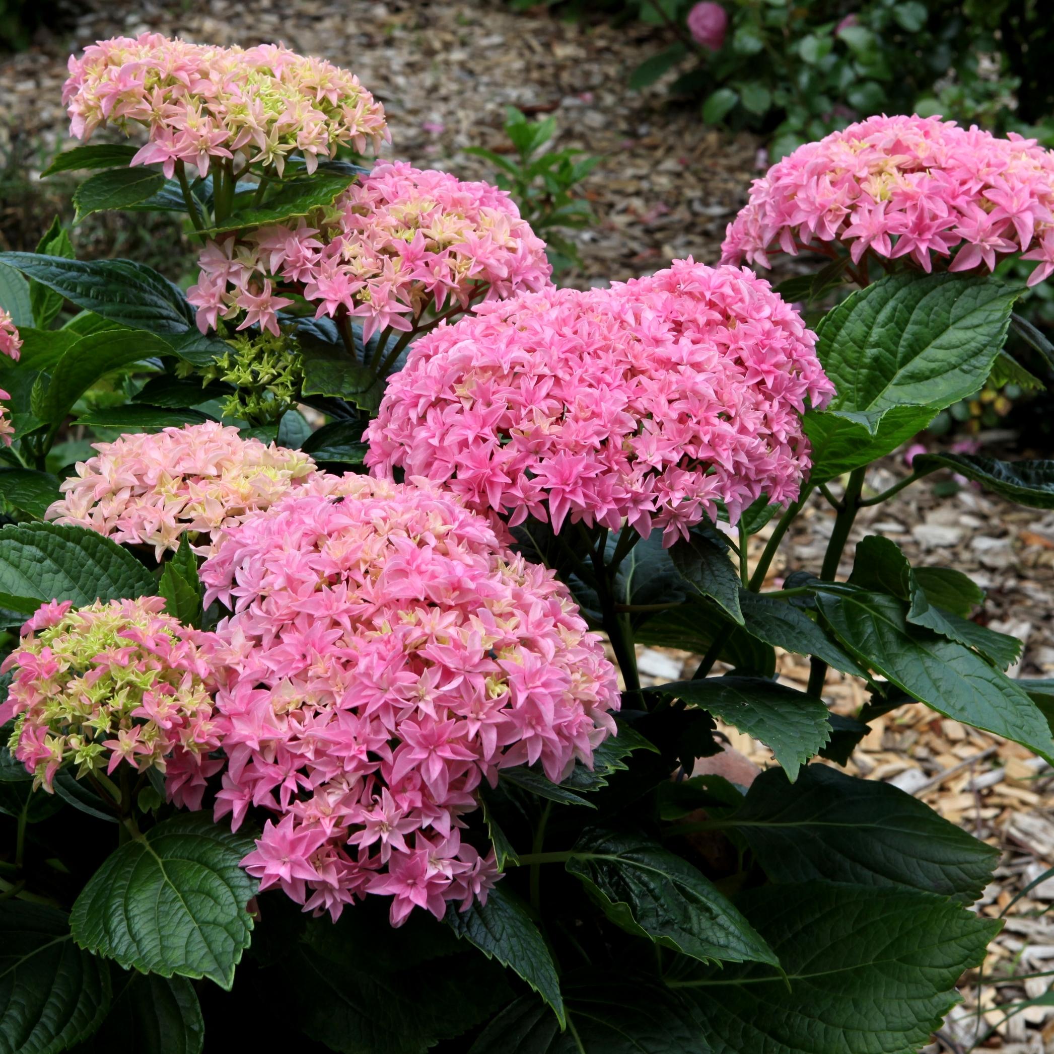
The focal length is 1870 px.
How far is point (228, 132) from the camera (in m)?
0.794
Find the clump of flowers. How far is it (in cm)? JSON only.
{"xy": [610, 401], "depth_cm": 71.0}
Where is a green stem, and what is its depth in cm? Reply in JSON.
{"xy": [836, 558], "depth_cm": 87.9}
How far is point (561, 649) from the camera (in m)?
0.668
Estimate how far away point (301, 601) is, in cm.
65.6
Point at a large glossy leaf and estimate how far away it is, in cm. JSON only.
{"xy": [858, 835], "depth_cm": 83.5}
